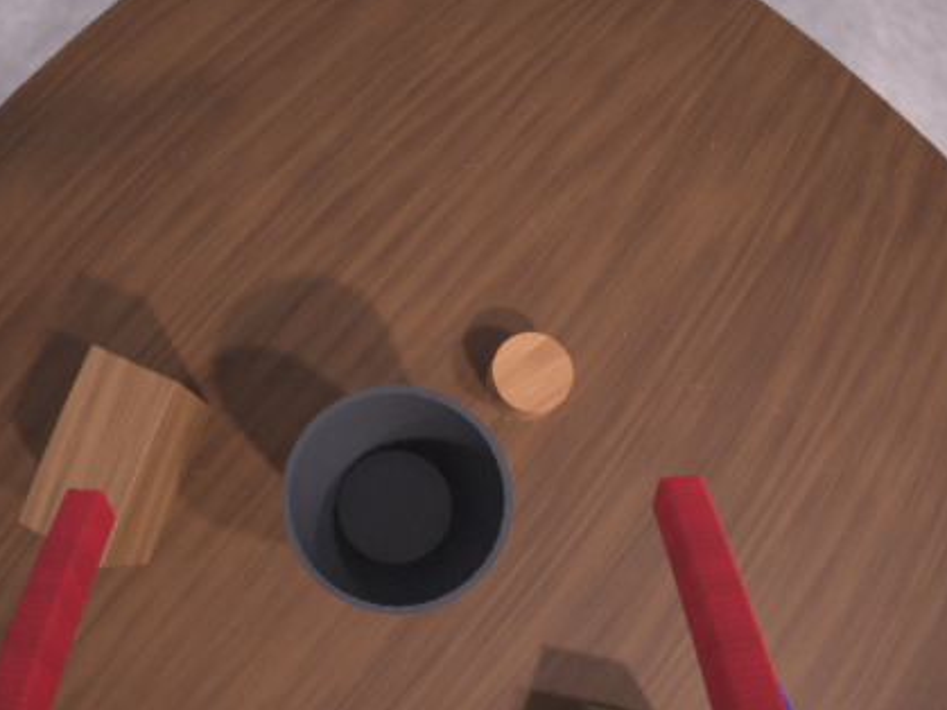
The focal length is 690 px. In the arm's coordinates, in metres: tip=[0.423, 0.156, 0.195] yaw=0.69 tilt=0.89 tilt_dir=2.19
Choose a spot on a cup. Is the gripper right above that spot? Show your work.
Cup: pixel (396, 500)
Spot straight below the gripper: (382, 525)
Error right in the image: about 0.007 m
Error up in the image: about 0.011 m
Image right, in the arm's axes = (cos(yaw), sin(yaw)) = (cos(0.69), sin(0.69)) = (0.771, 0.637)
Image up, in the arm's axes = (-sin(yaw), cos(yaw)) = (-0.637, 0.771)
Move = error right * image right + error up * image up = 0.007 * (0.771, 0.637) + 0.011 * (-0.637, 0.771) = (-0.002, 0.013) m
Target = tip + move = (0.423, 0.156) + (-0.002, 0.013) = (0.421, 0.169) m
Distance to move = sqrt((-0.002)^2 + 0.013^2) = 0.013 m
Lined up (within 0.02 m)? 0.013 < 0.02, so yes
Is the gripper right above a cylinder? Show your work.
Cylinder: pixel (530, 376)
Spot straight below the gripper: (382, 525)
Error right in the image: about 0.070 m
Error up in the image: about 0.066 m
Image right, in the arm's axes = (cos(yaw), sin(yaw)) = (cos(0.69), sin(0.69)) = (0.771, 0.637)
Image up, in the arm's axes = (-sin(yaw), cos(yaw)) = (-0.637, 0.771)
Move = error right * image right + error up * image up = 0.070 * (0.771, 0.637) + 0.066 * (-0.637, 0.771) = (0.012, 0.095) m
Target = tip + move = (0.423, 0.156) + (0.012, 0.095) = (0.435, 0.251) m
Distance to move = sqrt(0.012^2 + 0.095^2) = 0.096 m
Lined up (within 0.02 m)? 0.096 >= 0.02, so no
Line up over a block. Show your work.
Block: pixel (118, 451)
Spot straight below the gripper: (382, 525)
Error right in the image: about -0.105 m
Error up in the image: about 0.028 m
Image right, in the arm's axes = (cos(yaw), sin(yaw)) = (cos(0.69), sin(0.69)) = (0.771, 0.637)
Image up, in the arm's axes = (-sin(yaw), cos(yaw)) = (-0.637, 0.771)
Move = error right * image right + error up * image up = -0.105 * (0.771, 0.637) + 0.028 * (-0.637, 0.771) = (-0.099, -0.045) m
Target = tip + move = (0.423, 0.156) + (-0.099, -0.045) = (0.324, 0.111) m
Distance to move = sqrt((-0.099)^2 + (-0.045)^2) = 0.109 m
Already lined up (within 0.02 m)? 0.109 >= 0.02, so no
